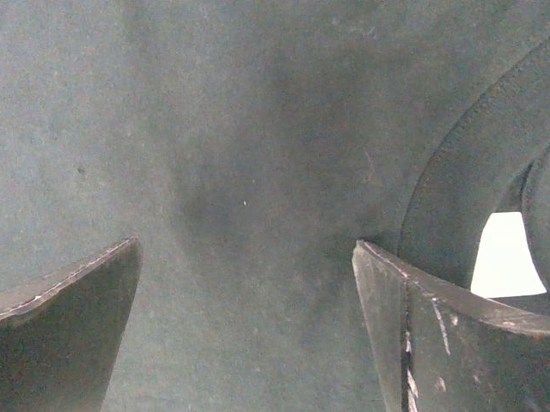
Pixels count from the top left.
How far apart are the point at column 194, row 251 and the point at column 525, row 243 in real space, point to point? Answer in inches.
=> 5.2 inches
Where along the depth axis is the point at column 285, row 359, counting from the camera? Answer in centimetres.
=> 17.2 centimetres
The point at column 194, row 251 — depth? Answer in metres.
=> 0.173 metres
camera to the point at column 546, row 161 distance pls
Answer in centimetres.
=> 12.6 centimetres
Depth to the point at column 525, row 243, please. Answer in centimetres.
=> 13.2 centimetres
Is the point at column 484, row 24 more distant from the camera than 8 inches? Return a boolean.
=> False
